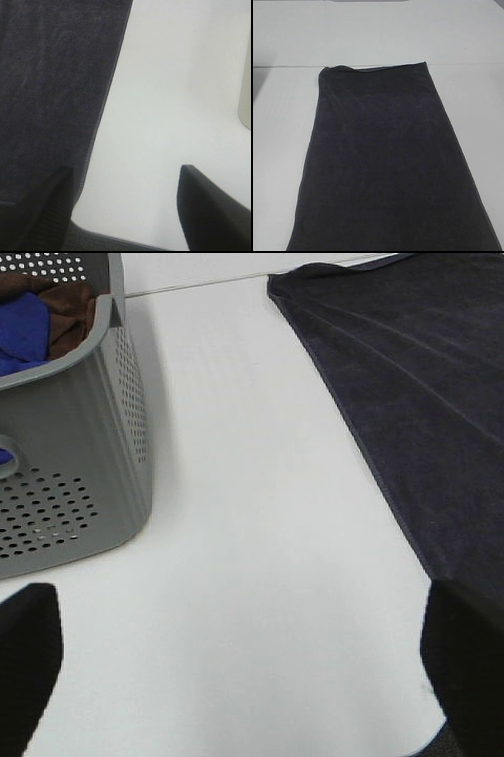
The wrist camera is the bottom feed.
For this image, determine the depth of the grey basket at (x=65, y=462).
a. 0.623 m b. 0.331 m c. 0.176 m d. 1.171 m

b

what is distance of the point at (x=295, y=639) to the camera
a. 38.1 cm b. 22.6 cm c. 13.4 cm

a

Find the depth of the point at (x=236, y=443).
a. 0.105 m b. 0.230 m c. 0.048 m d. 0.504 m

d

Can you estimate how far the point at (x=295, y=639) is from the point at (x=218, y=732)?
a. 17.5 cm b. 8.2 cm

b

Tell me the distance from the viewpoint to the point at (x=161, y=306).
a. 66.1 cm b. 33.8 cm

a

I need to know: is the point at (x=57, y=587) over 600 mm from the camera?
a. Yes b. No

b

